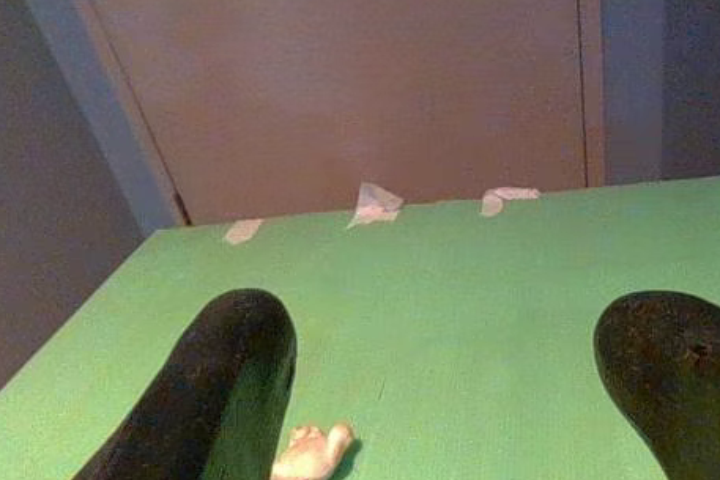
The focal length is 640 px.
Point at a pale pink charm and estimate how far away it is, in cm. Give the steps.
Position in the image: (312, 454)
Opposite edges: (288, 442), (334, 468)
Apparent size = √((334 - 288)² + (468 - 442)²) = 53 px
Real size ≈ 2.9 cm
Distance from the camera = focal length · real size / apparent size = 640 · 2.9 / 53 = 35.0 cm
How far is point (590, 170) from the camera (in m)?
1.12
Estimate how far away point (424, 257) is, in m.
0.54
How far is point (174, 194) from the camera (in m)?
1.28
